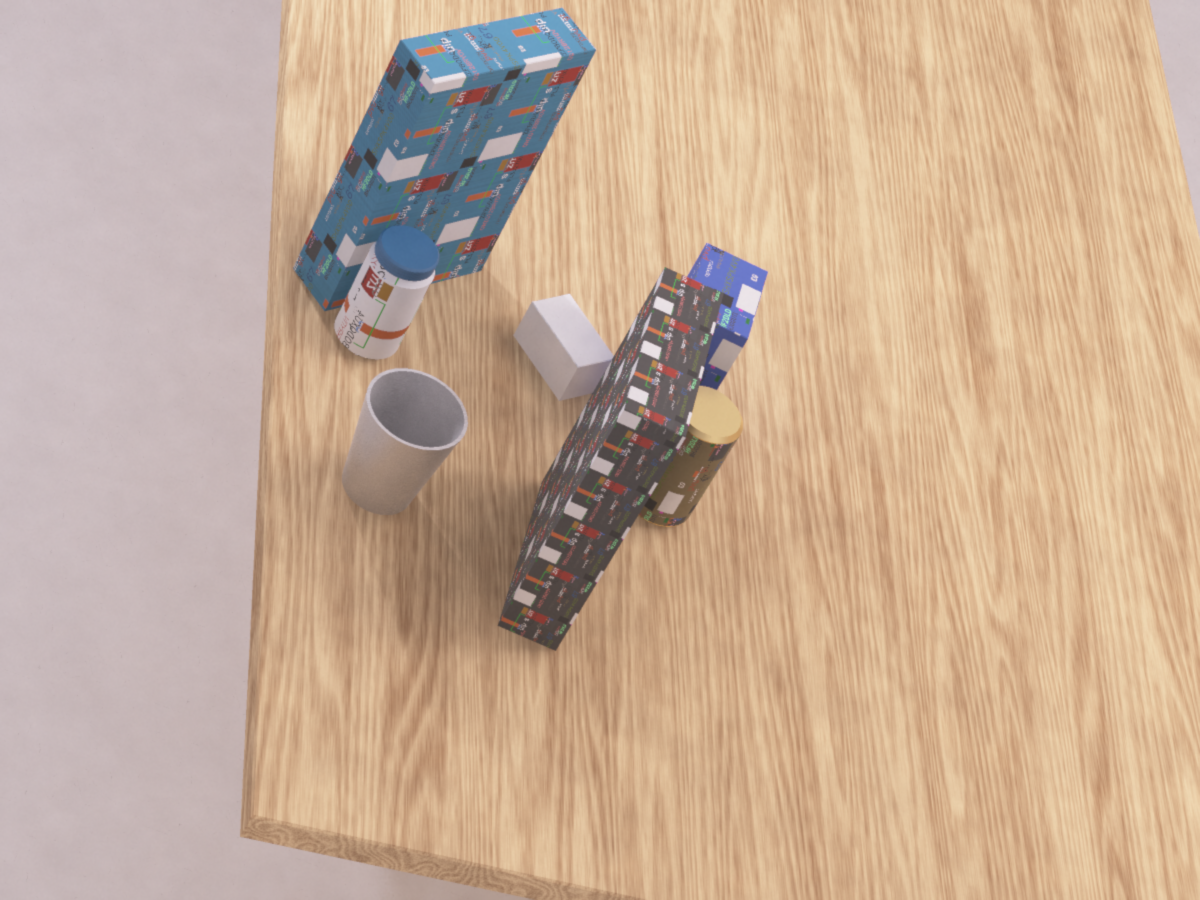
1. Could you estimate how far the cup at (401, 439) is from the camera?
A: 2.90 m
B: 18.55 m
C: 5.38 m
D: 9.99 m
A
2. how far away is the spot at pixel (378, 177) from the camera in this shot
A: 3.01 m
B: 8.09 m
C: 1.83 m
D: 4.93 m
A
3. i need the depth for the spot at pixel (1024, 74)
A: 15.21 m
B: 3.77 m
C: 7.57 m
B
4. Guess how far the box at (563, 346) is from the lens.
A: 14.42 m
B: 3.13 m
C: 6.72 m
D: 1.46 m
B
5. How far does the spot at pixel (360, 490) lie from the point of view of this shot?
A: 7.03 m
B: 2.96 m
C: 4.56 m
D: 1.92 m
B
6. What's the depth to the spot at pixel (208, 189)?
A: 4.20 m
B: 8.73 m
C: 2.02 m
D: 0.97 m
A
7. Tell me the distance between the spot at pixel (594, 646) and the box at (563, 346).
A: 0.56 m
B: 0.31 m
B
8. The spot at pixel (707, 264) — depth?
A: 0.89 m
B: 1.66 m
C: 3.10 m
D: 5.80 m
C
